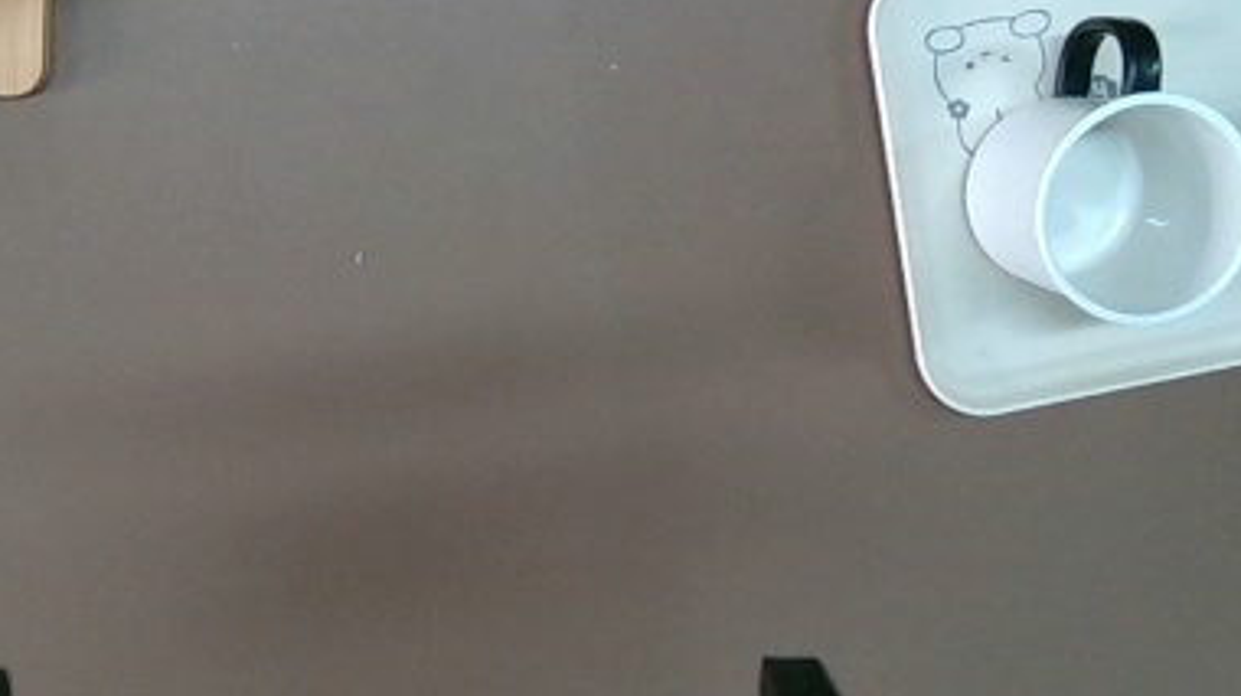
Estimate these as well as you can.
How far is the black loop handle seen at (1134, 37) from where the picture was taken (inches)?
The camera is 21.7 in from the black loop handle seen at (1134, 37).
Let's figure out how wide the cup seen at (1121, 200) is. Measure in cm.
Roughly 11.1 cm.
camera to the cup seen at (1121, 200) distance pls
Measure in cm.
It's roughly 59.5 cm from the lens.
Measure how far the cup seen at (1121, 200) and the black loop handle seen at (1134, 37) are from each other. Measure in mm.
About 85 mm apart.
